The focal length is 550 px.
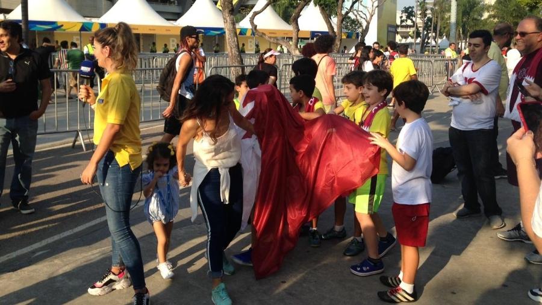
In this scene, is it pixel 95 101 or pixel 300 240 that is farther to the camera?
pixel 300 240

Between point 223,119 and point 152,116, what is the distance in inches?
339

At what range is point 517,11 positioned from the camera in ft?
192

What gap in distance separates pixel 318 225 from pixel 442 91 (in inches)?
72.0

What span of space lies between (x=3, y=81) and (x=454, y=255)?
4.72 metres

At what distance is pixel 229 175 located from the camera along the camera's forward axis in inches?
156

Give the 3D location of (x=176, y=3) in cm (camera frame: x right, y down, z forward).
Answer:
(-1194, -1881, 6938)

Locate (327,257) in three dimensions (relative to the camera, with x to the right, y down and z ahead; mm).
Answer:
(497, 913, 4781)

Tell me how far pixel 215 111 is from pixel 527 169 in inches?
78.4

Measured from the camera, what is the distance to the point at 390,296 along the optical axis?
12.9 feet

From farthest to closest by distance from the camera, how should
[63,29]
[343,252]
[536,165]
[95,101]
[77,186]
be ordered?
[63,29] > [77,186] > [343,252] > [95,101] > [536,165]

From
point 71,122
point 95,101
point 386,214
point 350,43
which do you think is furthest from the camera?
point 350,43

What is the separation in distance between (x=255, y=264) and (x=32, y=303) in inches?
64.4

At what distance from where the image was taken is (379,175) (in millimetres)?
4457

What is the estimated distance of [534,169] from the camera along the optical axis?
101 inches

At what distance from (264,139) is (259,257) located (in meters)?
0.93

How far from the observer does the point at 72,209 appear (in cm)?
617

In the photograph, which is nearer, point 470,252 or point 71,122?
point 470,252

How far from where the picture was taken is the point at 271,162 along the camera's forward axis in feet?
14.3

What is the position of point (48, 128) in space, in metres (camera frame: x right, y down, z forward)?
(-4.29, -0.47, 10.56)

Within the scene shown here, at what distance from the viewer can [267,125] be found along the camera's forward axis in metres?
4.38

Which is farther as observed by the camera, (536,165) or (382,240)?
(382,240)

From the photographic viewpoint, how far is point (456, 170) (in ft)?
26.7
